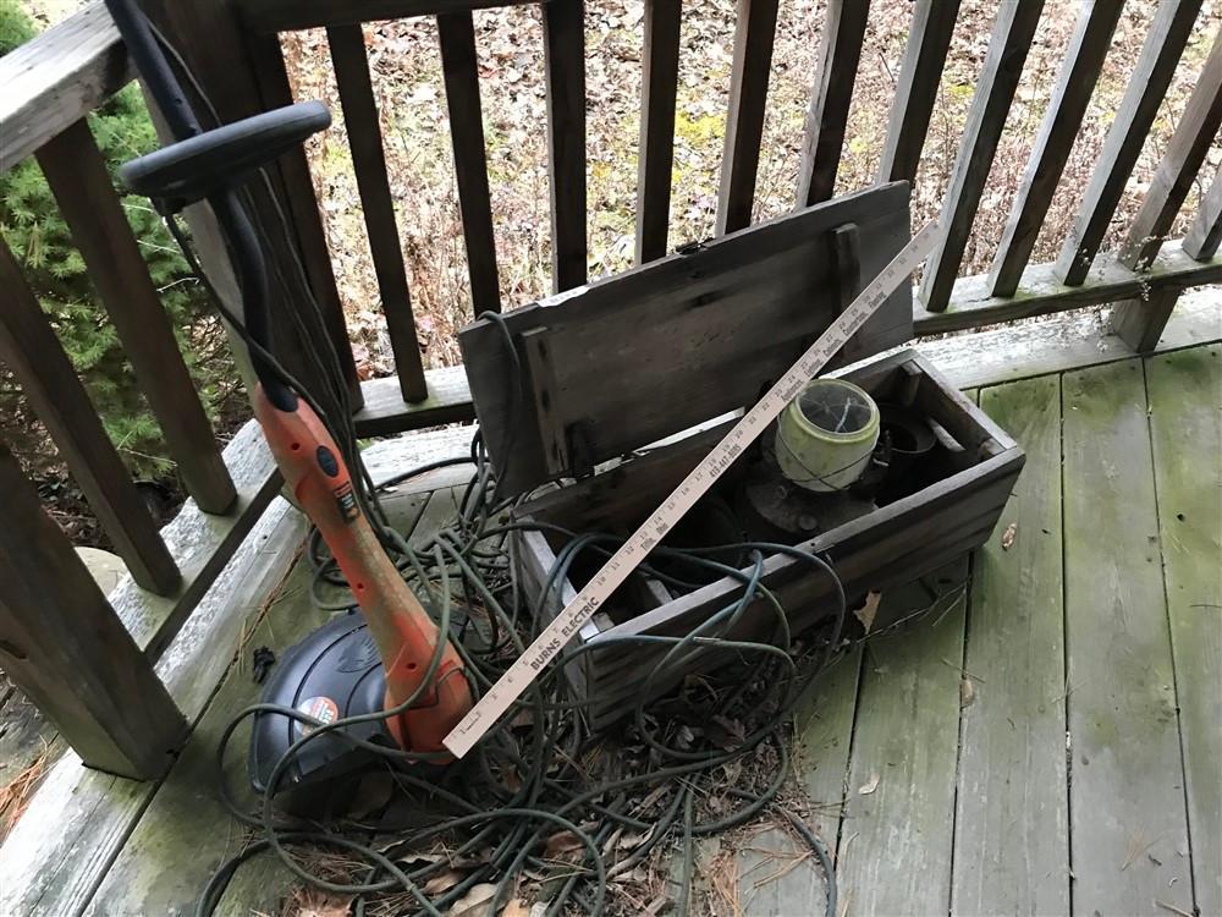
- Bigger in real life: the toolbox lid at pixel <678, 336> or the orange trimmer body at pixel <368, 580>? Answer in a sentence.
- Physically, out of the orange trimmer body at pixel <368, 580> and the toolbox lid at pixel <678, 336>, the larger is the toolbox lid.
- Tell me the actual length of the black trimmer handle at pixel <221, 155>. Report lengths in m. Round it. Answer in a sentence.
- The longest measurement of the black trimmer handle at pixel <221, 155> is around 0.2 metres.
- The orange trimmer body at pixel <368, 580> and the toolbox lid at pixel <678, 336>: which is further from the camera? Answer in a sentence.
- When the orange trimmer body at pixel <368, 580> and the toolbox lid at pixel <678, 336> are compared by camera distance, the farther is the toolbox lid.
